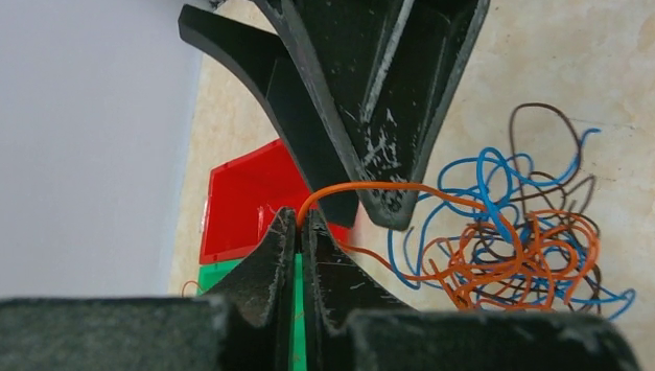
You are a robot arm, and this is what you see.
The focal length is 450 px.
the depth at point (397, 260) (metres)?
0.431
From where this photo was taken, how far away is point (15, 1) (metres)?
0.644
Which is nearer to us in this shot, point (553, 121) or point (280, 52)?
point (280, 52)
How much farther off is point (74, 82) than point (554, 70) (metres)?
0.317
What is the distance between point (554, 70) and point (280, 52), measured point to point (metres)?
0.271
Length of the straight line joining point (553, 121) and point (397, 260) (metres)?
0.178
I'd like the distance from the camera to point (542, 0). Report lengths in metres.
0.397
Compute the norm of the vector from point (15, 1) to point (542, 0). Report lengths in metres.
0.722
